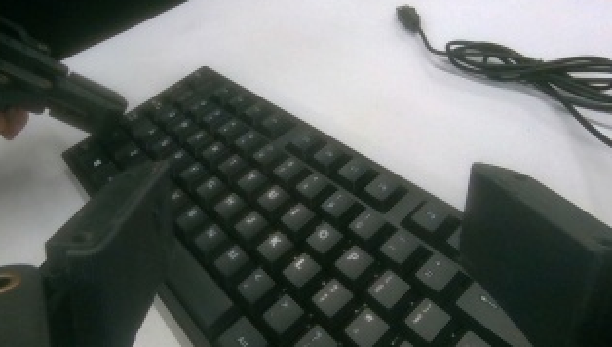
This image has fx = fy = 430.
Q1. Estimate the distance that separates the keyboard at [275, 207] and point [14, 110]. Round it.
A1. 18 cm

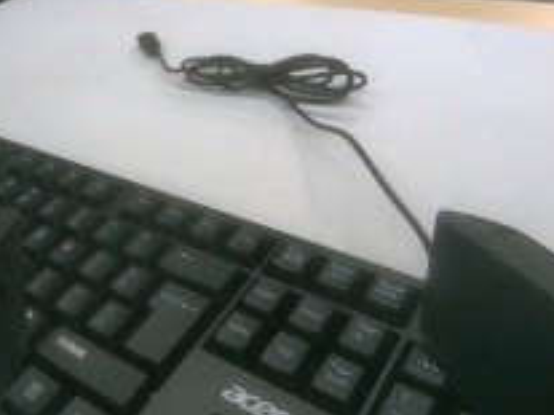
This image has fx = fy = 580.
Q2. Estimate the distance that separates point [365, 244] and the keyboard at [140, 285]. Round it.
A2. 10 cm

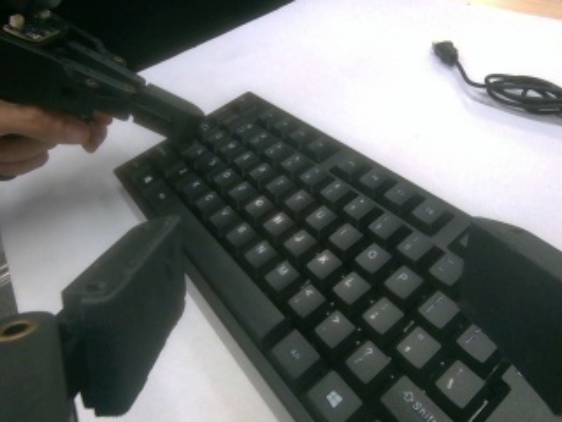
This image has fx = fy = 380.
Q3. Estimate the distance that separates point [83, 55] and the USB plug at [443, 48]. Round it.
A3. 29 cm

